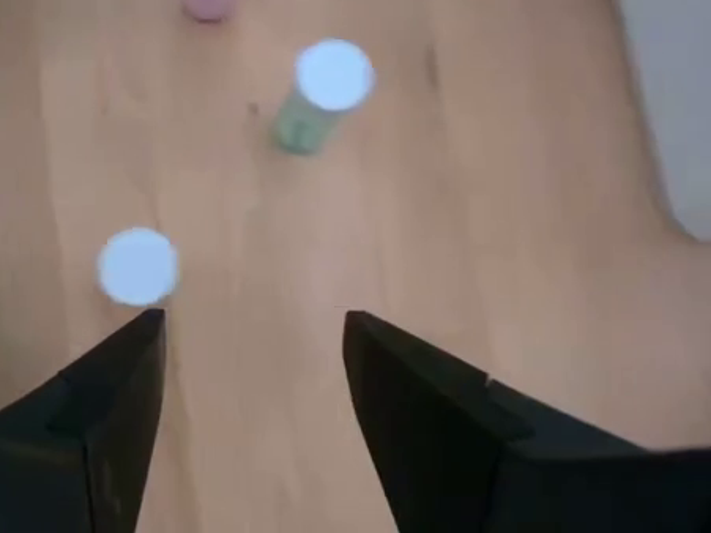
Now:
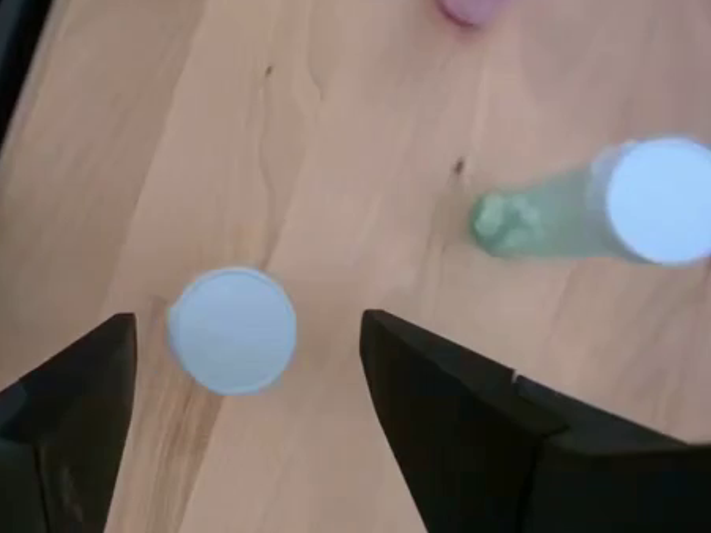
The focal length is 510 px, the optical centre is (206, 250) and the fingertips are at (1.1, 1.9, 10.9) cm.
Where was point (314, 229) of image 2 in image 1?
[178, 192]
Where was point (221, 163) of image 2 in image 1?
[98, 177]
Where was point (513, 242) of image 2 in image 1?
[306, 140]
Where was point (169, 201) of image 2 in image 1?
[76, 219]
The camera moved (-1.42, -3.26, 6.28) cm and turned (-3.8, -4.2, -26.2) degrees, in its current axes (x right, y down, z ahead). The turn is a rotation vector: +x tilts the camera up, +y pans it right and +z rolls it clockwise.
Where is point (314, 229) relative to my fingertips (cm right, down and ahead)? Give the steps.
In image 1: (178, 192)
Lens distortion: small
Without the rotation = (178, 192) rotated by (3.8, 4.2, 26.2) degrees = (250, 160)
Shift in y = 160 - 229 = -69 px
Pixels from centre = 160 - 250 = -90 px
Depth = (focal length * move down - pixels from centre * move ahead) / shift = (510 * (-3.26) - (-90) * 6.28) / (-69) = (-1662.6 - (-565.2)) / (-69) = -1097.4 / (-69) = 15.9 cm
Right of the camera = (x - centre x) * depth / focal length = (314 - 206) * 15.9 / 510 = 3.4 cm
Down from the camera = (y - centre y) * depth / focal length = (229 - 250) * 15.9 / 510 = -0.7 cm
From the fingertips = (right, down, depth) - fingertips = (3.4, -0.7, 15.9) - (1.1, 1.9, 10.9) = (2.3, -2.6, 5.0) cm
Is that point where the fingertips would close? no
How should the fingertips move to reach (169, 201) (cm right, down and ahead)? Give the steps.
In image 1: (76, 219)
Lens distortion: small
Without the rotation = (76, 219) rotated by (3.8, 4.2, 26.2) degrees = (147, 141)
Shift in y = 141 - 201 = -60 px
Pixels from centre = 141 - 250 = -109 px
Depth = (focal length * move down - pixels from centre * move ahead) / shift = (510 * (-3.26) - (-109) * 6.28) / (-60) = (-1662.6 - (-684.52)) / (-60) = -978.08 / (-60) = 16.3 cm
Right of the camera = (x - centre x) * depth / focal length = (169 - 206) * 16.3 / 510 = -1.2 cm
Down from the camera = (y - centre y) * depth / focal length = (201 - 250) * 16.3 / 510 = -1.6 cm
From the fingertips = (right, down, depth) - fingertips = (-1.2, -1.6, 16.3) - (1.1, 1.9, 10.9) = (-2.3, -3.5, 5.4) cm
Is that point where the fingertips would close? no
